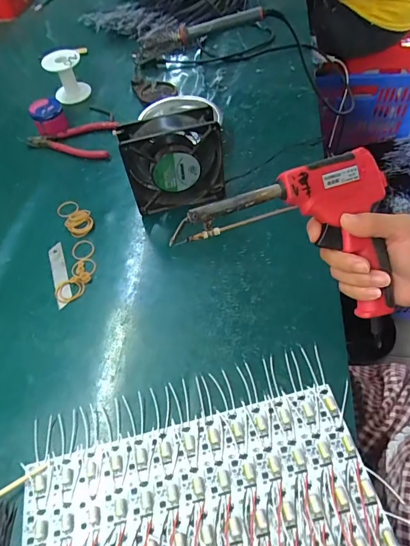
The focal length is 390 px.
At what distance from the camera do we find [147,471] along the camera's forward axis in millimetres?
349

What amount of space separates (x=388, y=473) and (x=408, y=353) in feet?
2.63

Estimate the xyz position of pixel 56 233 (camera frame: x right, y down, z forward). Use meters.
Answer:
(-0.200, -0.053, 0.522)

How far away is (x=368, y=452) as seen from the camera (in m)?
0.43

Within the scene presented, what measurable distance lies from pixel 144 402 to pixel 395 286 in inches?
10.32

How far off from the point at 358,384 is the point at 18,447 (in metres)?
0.39

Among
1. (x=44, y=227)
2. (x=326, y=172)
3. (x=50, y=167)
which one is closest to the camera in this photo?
(x=326, y=172)

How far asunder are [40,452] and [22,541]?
0.07m

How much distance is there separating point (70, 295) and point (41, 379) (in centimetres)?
10.3

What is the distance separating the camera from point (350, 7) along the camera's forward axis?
1100 millimetres

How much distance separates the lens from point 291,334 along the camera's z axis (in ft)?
1.35

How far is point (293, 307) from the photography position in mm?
427

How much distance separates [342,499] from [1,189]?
568 mm

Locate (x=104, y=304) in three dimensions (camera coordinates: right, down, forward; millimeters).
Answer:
(-117, 37, 454)

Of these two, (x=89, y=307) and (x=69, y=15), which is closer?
(x=89, y=307)

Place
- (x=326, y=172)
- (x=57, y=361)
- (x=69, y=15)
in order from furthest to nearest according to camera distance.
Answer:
1. (x=69, y=15)
2. (x=57, y=361)
3. (x=326, y=172)

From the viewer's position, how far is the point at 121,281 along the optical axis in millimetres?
471

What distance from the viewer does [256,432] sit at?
1.179ft

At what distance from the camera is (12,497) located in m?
0.35

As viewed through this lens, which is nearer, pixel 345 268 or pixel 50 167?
pixel 345 268

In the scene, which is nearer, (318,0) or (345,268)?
(345,268)

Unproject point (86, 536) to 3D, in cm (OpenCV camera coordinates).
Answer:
(-9.8, 21.7, 32.6)

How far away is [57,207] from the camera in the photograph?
54.9 centimetres
